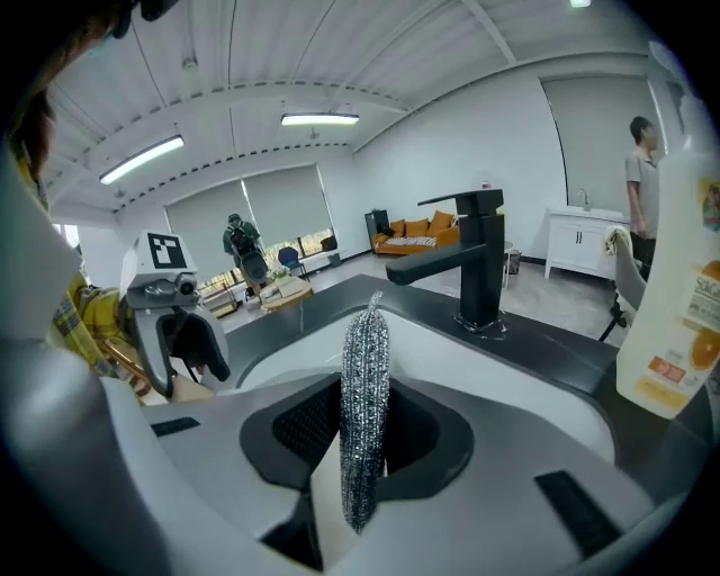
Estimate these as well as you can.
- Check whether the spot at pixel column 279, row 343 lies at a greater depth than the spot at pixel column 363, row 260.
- no
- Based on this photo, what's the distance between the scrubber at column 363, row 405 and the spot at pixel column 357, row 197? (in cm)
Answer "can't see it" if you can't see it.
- about 452 cm
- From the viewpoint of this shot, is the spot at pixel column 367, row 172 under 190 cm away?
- no
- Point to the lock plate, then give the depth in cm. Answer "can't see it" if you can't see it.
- can't see it
